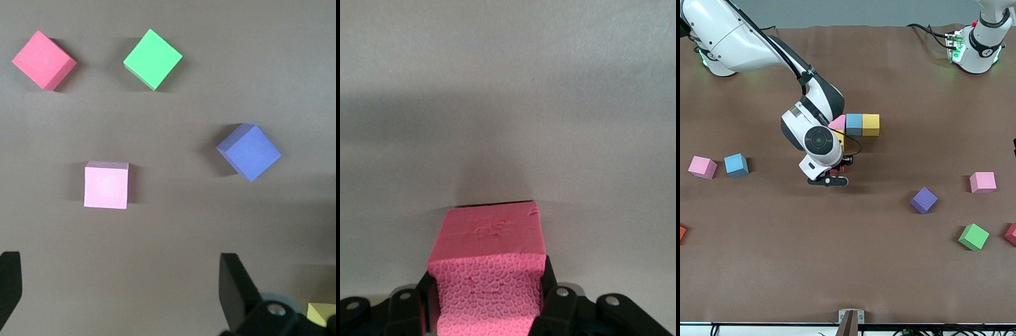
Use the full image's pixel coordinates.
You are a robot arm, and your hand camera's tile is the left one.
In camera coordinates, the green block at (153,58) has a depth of 47 cm.
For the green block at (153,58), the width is 6 cm.
